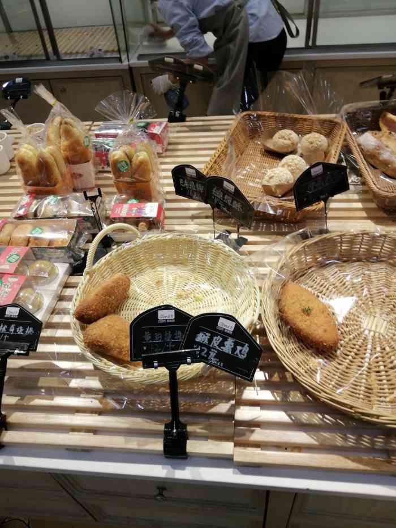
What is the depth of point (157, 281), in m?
0.693
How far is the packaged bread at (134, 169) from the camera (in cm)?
108.7
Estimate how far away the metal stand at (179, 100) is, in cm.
138.5
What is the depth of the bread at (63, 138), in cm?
111.1
